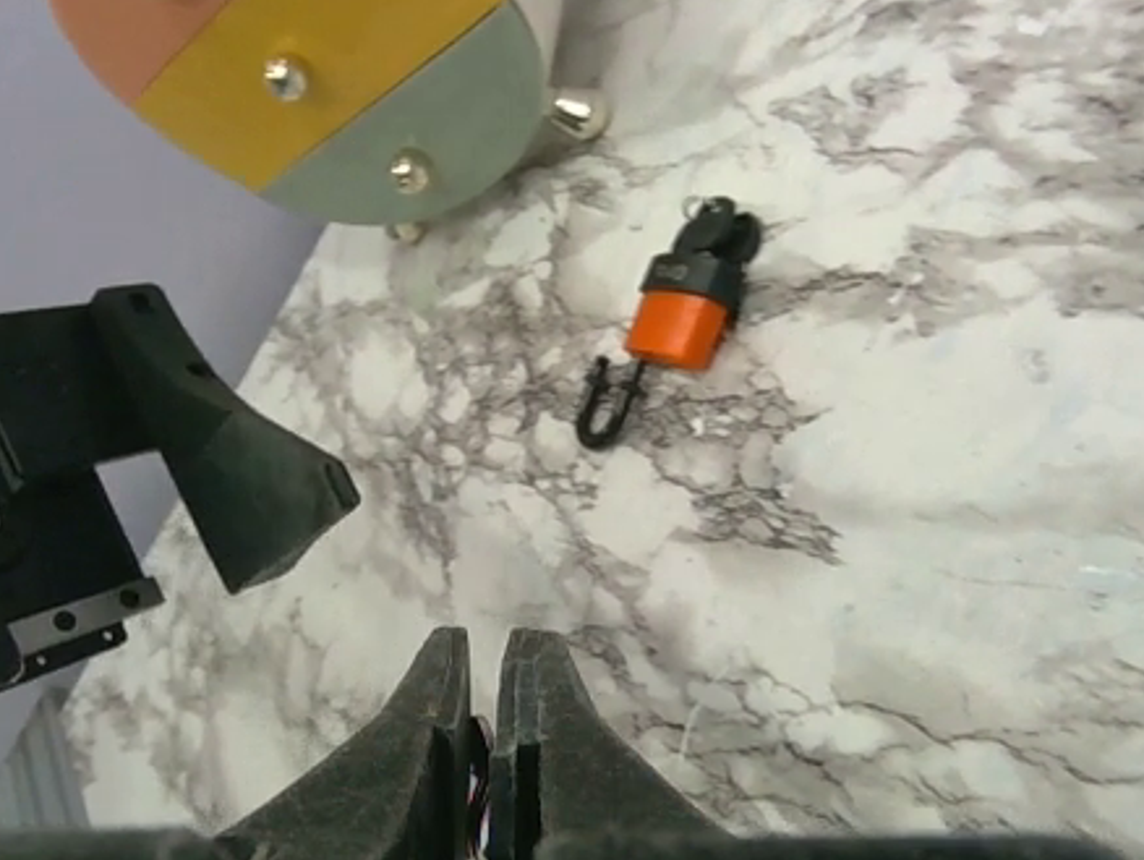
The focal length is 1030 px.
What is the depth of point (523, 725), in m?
0.102
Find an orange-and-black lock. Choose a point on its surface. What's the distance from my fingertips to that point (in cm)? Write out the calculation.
Where the fingertips would meet: at (495, 646), depth ≈ 14.9 cm
Orange-and-black lock: at (698, 281), depth ≈ 39.5 cm
Ahead = object depth - fingertip depth = 39.5 - 14.9 = 24.6 cm
Right of the fingertips ≈ 6.7 cm
Down from the fingertips ≈ -11.0 cm
Total distance = sqrt(ahead^2 + right^2 + down^2) = sqrt(24.6^2 + 6.7^2 + (-11.0)^2) = 27.8 cm
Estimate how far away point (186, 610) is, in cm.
68.6
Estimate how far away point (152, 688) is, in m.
0.676
